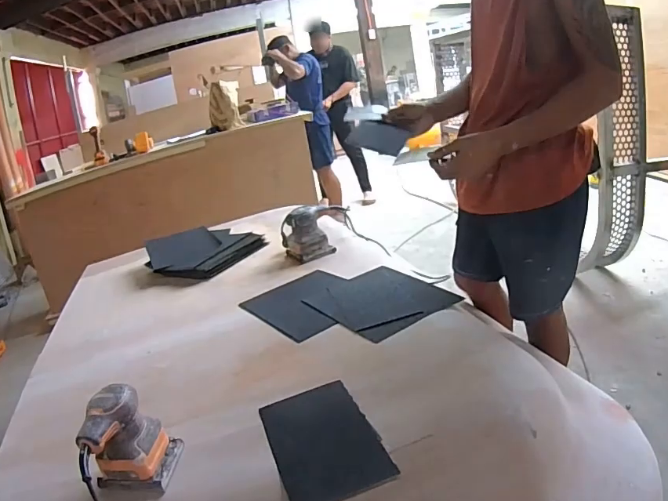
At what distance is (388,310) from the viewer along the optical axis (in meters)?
0.92

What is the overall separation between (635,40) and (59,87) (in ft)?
27.71

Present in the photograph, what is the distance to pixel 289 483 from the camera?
1.767ft

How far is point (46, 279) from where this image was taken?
8.086 feet

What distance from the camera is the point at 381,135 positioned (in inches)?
41.11

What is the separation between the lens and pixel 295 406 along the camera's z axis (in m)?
0.68

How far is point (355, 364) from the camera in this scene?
2.478 ft

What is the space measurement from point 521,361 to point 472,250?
18.26 inches

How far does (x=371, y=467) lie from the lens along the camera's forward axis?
54.3cm

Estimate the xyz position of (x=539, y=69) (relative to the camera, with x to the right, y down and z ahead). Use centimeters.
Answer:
(37.5, -34.6, 79.8)

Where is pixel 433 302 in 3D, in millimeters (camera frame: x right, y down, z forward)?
(191, 100, 914)

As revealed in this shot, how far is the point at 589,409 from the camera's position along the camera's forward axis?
2.381 feet

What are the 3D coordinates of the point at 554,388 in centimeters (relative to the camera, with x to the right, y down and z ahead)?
(34.8, 21.9, 68.7)

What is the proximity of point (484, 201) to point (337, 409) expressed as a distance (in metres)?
0.56

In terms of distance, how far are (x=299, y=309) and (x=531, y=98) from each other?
24.75 inches

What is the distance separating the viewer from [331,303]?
999mm
